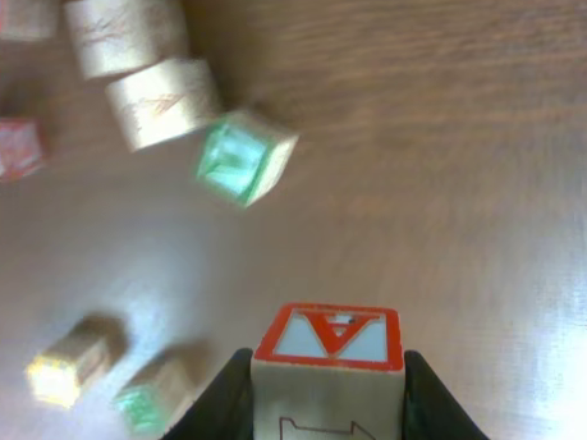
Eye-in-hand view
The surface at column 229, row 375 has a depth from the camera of 0.08 m.
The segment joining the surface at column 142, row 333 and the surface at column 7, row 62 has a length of 0.18 m.
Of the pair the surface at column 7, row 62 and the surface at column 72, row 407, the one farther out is the surface at column 72, row 407.
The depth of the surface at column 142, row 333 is 0.28 m.
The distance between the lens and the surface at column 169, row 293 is 0.26 m.
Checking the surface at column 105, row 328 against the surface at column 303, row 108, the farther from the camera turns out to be the surface at column 105, row 328.
